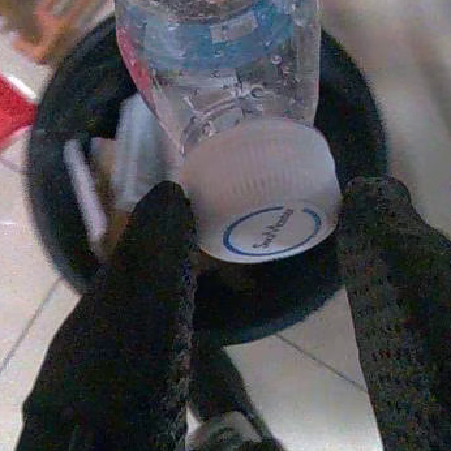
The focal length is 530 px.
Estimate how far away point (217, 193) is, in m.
0.10
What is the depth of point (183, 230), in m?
0.09
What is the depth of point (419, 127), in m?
0.62
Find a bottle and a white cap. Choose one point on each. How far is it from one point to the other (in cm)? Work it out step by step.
Bottle: pixel (218, 31), depth ≈ 11.8 cm
White cap: pixel (260, 181), depth ≈ 9.4 cm
Gap in the image plane ≈ 3.4 cm
Depth gap = 11.8 − 9.4 = 2.4 cm
Distance = √(gap in the image plane² + depth gap²) = √(3.4² + 2.4²) = 4.2 cm
